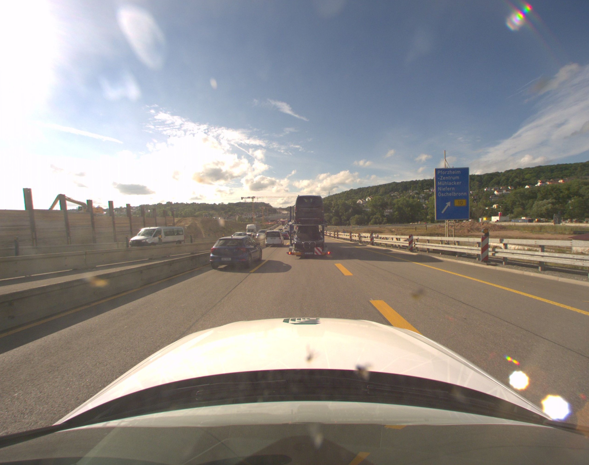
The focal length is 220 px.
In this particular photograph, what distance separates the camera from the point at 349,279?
23.1 feet

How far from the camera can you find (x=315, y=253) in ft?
42.5

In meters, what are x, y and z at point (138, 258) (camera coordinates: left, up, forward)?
(9.13, -1.51, 13.37)

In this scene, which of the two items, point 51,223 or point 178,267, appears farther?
point 51,223

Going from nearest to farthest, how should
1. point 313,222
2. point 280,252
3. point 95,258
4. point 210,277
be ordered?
point 210,277 → point 95,258 → point 313,222 → point 280,252

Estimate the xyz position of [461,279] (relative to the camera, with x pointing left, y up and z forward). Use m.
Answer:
(-5.21, -1.44, 6.88)

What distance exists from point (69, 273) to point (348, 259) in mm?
12517

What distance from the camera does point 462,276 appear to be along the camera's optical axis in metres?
7.22

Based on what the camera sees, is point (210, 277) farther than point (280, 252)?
No

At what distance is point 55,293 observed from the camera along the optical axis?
455 centimetres

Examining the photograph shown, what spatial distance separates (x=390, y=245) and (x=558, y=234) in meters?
76.9

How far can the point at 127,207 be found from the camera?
110ft

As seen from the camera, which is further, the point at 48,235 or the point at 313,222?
the point at 48,235

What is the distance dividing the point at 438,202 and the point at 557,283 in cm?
766

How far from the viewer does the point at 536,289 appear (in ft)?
18.1

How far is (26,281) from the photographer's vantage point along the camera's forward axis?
7.94 meters

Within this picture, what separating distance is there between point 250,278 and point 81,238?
2927 centimetres

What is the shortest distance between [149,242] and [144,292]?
1872 centimetres

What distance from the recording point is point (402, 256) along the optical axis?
13440 mm

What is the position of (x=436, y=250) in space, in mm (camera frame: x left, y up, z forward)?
(-8898, -1104, 13860)

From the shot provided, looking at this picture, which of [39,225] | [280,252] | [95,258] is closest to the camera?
[95,258]

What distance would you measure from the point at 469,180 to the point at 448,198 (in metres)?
1.56

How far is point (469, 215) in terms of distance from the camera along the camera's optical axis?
12.9 metres
